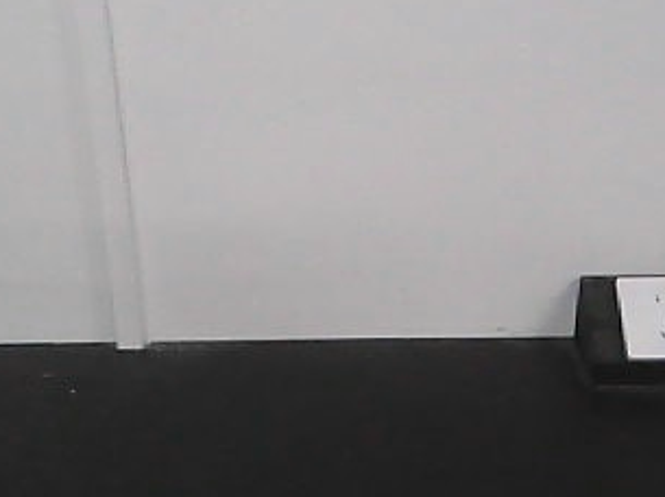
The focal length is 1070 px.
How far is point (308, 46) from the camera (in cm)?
93.7
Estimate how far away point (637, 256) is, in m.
1.021
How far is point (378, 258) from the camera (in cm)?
102.1
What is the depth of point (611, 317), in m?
0.989
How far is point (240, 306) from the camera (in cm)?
104.0
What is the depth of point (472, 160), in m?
0.983
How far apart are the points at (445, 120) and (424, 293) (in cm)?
17.4
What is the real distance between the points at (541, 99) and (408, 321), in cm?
25.3
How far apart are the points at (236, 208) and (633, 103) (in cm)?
37.4
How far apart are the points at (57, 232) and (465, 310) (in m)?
0.394
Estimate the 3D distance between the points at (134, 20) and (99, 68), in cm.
5.1
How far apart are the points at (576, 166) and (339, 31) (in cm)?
24.8
